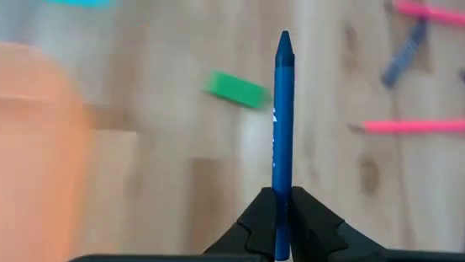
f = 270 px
**If the camera were focused on the slim dark blue crayon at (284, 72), would switching to the green eraser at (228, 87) mean focusing farther away?**
yes

**With one ping from a sonar on the camera, would it pick up the echo off the green eraser after the one off the slim dark blue crayon?**
yes

